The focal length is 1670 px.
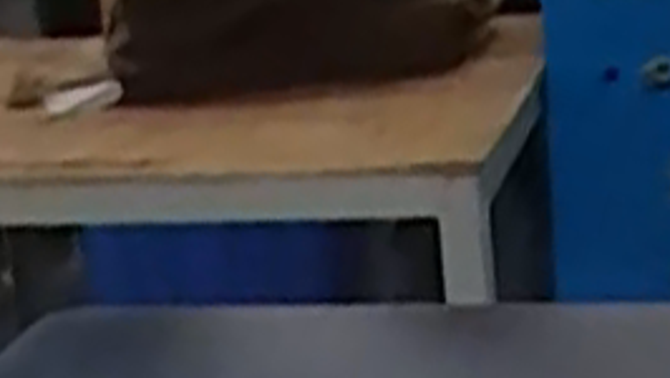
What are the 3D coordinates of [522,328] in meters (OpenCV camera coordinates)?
(0.081, 0.061, 0.726)

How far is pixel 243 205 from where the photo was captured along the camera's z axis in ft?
4.531

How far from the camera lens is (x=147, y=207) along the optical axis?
1.459 metres

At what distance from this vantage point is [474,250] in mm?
1370

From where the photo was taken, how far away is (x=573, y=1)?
5.614ft

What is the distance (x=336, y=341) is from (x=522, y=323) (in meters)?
0.087

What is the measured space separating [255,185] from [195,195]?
0.061m

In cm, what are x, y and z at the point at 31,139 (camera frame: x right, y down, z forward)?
(-30.0, -4.9, 164.9)

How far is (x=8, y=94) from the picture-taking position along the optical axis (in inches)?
70.37

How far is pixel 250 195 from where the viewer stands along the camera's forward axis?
139.6 cm

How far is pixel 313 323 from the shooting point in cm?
74.9

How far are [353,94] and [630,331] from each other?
1047mm

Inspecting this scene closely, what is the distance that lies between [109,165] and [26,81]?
0.346 metres

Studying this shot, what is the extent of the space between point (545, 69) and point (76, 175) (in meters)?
0.533

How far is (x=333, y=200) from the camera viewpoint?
55.62 inches

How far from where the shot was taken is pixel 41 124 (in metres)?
1.681

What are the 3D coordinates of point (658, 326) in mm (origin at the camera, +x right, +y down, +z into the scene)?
(132, 56, 684)
